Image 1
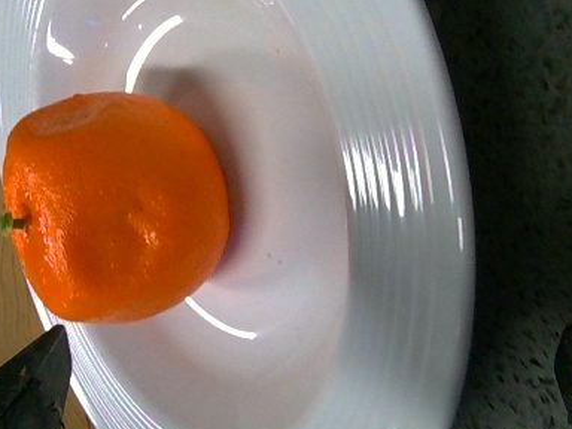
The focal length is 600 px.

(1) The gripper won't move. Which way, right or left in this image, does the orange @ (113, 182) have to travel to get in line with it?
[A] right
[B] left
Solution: [A]
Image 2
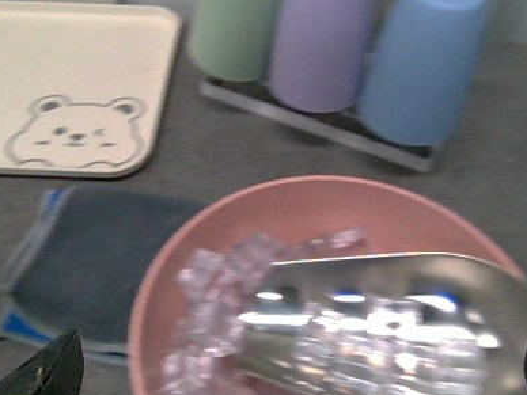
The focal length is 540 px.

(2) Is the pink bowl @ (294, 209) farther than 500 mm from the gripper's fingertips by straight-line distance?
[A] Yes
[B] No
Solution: [B]
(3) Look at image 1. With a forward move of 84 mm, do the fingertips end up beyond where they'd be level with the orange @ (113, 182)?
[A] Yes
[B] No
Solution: [A]
